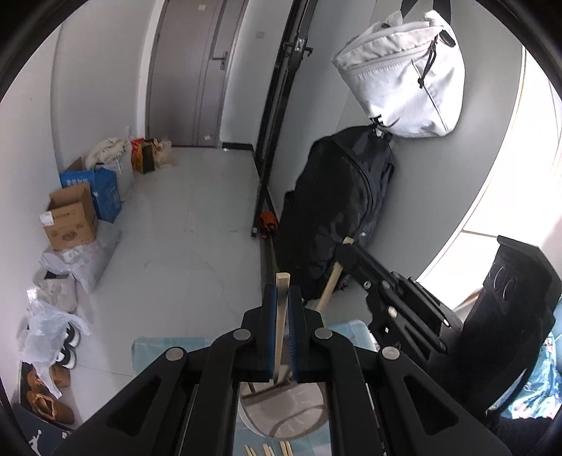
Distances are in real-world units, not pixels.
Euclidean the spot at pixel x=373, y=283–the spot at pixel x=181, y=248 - 1035 mm
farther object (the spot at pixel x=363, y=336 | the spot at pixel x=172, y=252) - the spot at pixel x=172, y=252
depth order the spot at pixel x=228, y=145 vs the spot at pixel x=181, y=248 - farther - the spot at pixel x=228, y=145
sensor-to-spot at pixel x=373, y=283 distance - 135 mm
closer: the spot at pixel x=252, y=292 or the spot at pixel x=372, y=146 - the spot at pixel x=372, y=146
